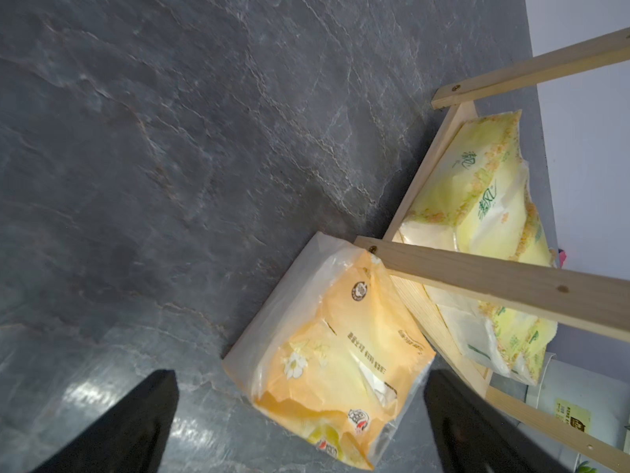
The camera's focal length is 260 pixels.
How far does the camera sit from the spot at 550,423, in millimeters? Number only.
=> 316
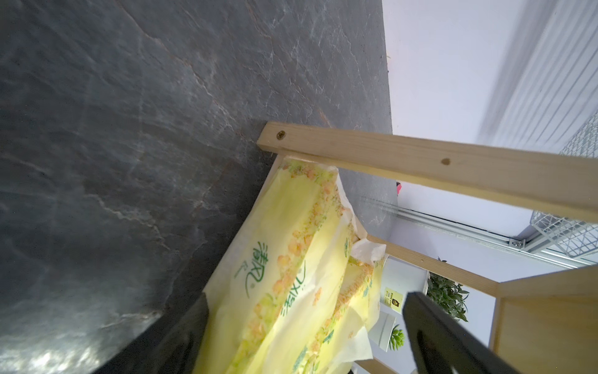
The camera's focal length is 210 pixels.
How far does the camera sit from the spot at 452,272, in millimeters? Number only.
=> 268
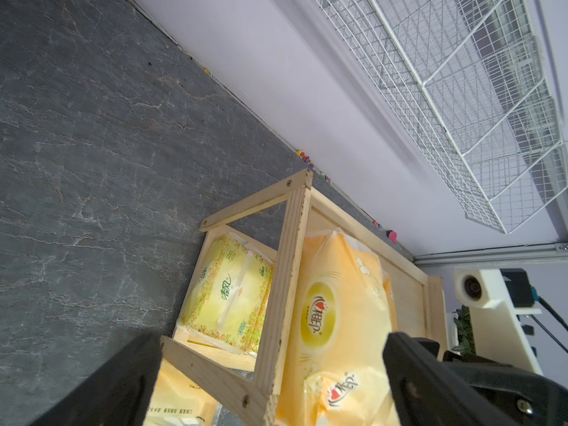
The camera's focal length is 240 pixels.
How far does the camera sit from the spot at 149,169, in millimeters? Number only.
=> 341
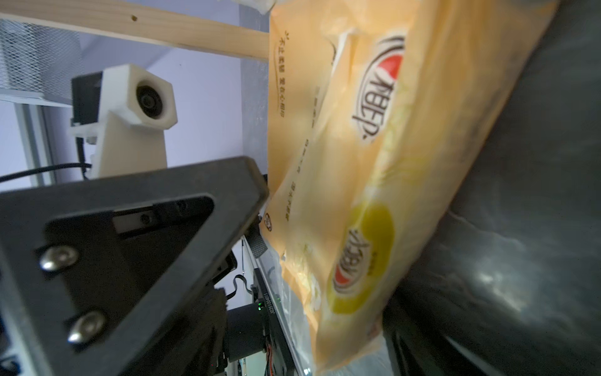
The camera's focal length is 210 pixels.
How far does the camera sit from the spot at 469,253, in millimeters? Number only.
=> 63
